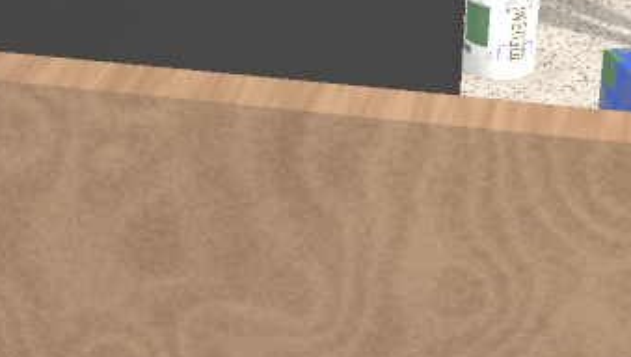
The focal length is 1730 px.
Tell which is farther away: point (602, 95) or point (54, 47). point (602, 95)
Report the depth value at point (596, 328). ~19.6 in
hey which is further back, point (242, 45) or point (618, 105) point (618, 105)
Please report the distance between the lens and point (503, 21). ~47.6 in
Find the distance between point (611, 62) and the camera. ~42.5 in
